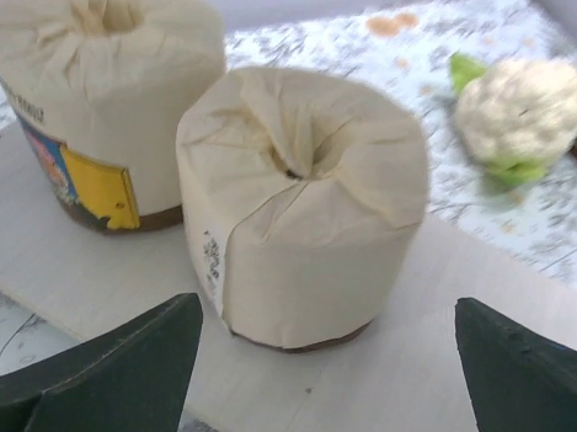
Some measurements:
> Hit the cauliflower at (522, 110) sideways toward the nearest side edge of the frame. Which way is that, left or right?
right
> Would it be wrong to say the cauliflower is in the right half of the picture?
no
